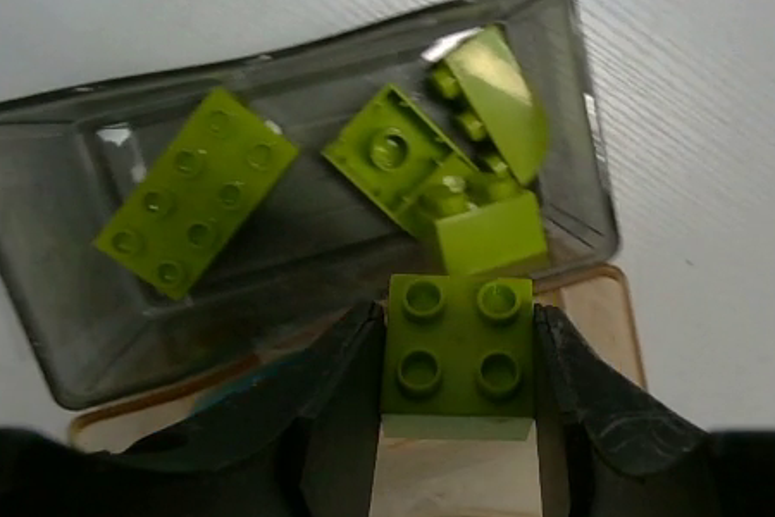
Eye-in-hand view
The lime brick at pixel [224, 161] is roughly 3.1 cm across.
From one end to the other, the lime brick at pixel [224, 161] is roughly 6.2 cm.
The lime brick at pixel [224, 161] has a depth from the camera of 20.9 cm.
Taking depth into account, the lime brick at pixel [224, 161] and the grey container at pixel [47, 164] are 4.9 cm apart.
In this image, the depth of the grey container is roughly 19.4 cm.
